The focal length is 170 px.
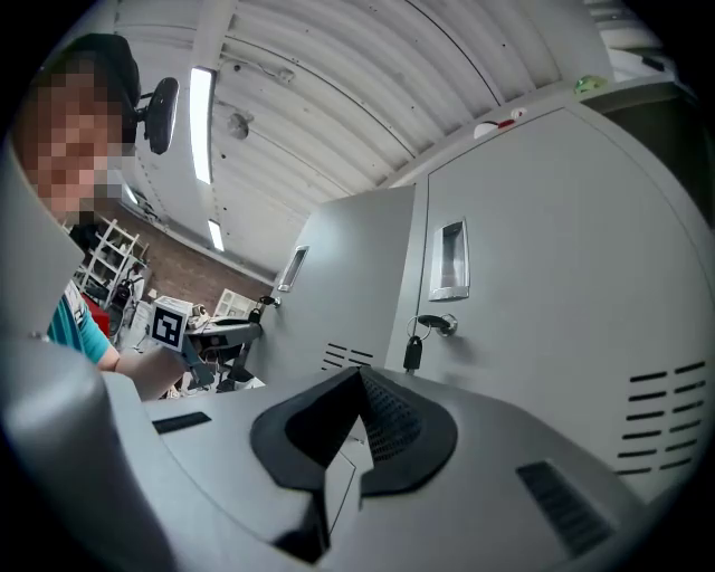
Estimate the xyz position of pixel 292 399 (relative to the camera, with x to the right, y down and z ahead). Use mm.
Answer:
(-29, 49, 60)

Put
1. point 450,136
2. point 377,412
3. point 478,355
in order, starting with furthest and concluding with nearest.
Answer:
point 450,136 > point 478,355 > point 377,412

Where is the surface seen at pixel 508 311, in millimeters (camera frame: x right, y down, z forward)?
(114, 21, 103)

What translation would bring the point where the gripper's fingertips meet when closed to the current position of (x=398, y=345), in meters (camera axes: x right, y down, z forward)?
(0.049, 0.014, 0.068)

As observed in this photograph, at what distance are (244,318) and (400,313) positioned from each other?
307 millimetres

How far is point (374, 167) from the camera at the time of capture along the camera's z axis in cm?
128.5

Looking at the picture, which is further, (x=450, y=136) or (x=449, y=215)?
(x=450, y=136)

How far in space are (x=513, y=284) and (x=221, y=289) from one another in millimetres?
5029

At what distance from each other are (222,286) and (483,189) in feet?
16.449

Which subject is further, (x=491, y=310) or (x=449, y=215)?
(x=449, y=215)

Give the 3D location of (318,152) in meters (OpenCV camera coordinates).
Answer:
(-0.358, -1.156, 1.238)

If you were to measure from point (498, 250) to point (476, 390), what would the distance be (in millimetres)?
119

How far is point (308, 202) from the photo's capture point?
6.084ft

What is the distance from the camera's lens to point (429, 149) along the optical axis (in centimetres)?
99.0

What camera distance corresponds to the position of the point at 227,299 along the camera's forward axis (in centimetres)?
356.0

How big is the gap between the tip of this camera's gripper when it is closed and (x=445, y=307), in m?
0.103

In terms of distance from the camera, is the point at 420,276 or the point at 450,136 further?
the point at 450,136

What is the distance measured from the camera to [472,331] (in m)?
0.121

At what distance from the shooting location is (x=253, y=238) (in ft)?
9.721

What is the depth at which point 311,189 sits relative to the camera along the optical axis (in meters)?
1.657

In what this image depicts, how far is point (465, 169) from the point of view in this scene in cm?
19.7

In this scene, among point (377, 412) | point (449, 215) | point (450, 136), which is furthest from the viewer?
point (450, 136)

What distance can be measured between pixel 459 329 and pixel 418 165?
4.225 ft

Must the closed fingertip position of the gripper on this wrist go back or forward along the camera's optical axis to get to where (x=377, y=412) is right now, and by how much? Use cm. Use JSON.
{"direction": "back", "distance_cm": 3.1}

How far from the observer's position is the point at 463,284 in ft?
0.472

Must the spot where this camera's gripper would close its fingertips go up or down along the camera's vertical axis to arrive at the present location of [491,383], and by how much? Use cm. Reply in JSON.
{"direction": "down", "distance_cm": 1.8}

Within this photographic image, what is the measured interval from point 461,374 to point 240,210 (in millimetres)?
3123
